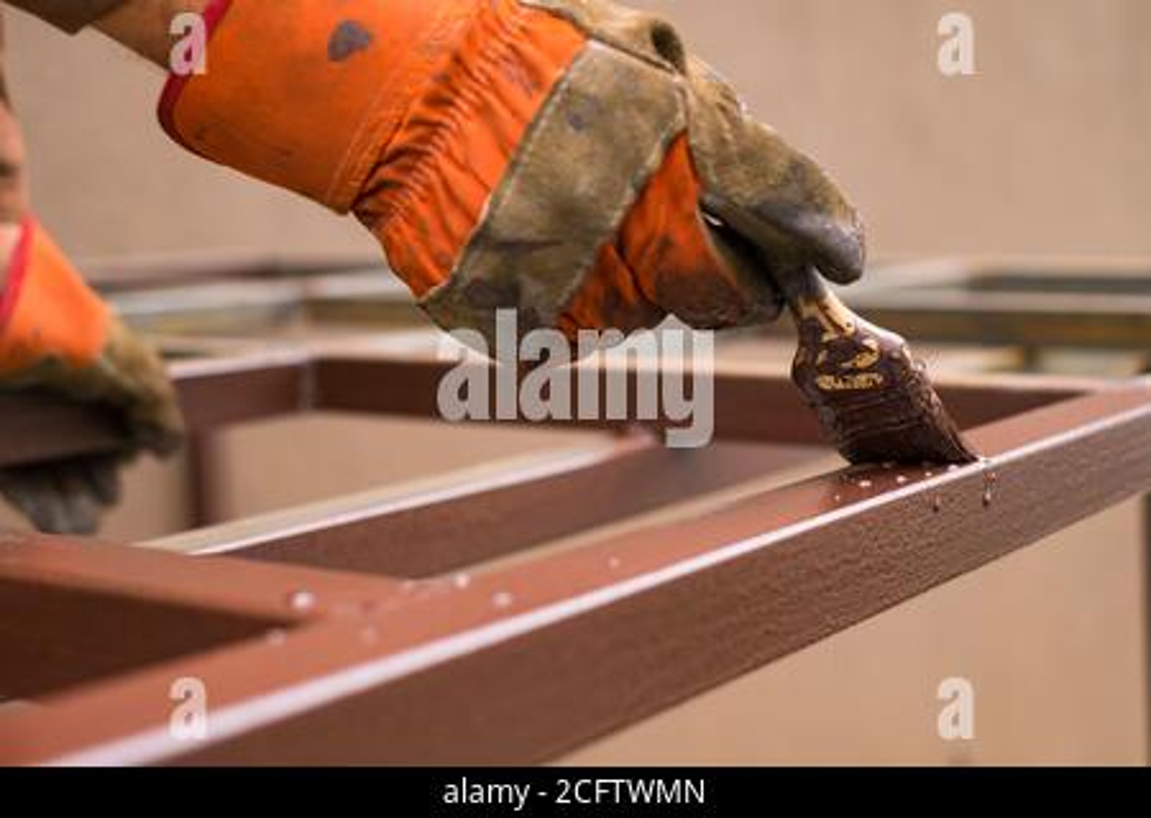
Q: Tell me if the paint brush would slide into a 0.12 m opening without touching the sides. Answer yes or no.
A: Yes.
